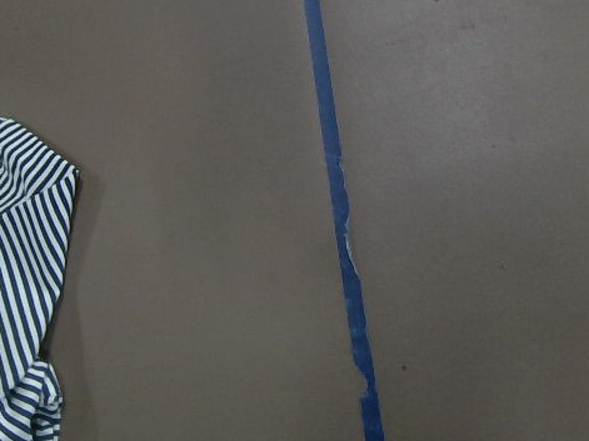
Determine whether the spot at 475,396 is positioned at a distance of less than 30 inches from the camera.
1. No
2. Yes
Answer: 2.
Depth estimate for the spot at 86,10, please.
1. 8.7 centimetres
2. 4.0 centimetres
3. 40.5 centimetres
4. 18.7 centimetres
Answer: 3.
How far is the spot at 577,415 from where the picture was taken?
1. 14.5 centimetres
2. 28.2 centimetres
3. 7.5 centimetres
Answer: 2.
